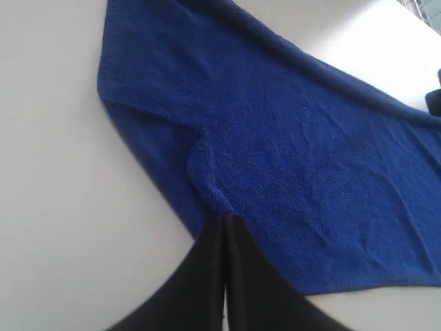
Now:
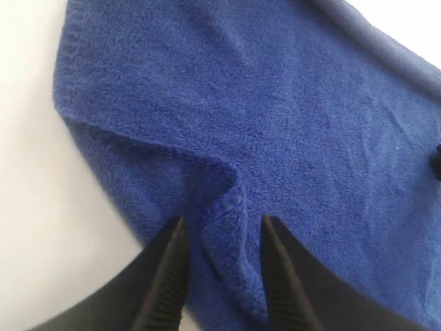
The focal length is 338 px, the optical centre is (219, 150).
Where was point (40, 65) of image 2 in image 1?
[91, 75]
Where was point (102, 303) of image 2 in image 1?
on the gripper
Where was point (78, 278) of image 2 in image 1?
[117, 186]
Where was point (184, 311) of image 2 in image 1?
[178, 217]
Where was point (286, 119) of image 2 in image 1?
[243, 112]
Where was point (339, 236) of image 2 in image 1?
[287, 190]
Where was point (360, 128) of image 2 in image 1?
[301, 122]
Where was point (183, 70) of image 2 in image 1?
[171, 80]
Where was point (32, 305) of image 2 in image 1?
[93, 194]
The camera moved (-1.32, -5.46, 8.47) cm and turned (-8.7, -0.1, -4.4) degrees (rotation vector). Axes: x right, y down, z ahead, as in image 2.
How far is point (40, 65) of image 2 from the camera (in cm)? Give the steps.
Same point in image 1: (91, 75)
Lens distortion: small
Corrected for the turn = (91, 75) rotated by (8.7, 0.1, 4.4) degrees = (94, 9)
Shift in y = 9 - 65 = -56 px
Pixels from centre = 9 - 150 = -141 px
Depth = (focal length × move down - pixels from centre × move ahead) / shift = (338 × (-5.46) - (-141) × 8.47) / (-56) = (-1845.48 - (-1194.27)) / (-56) = -651.21 / (-56) = 11.6 cm
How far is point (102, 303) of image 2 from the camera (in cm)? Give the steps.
Same point in image 1: it moves with the camera, so can't triangulate
Depth by eye ≈ 6.8 cm
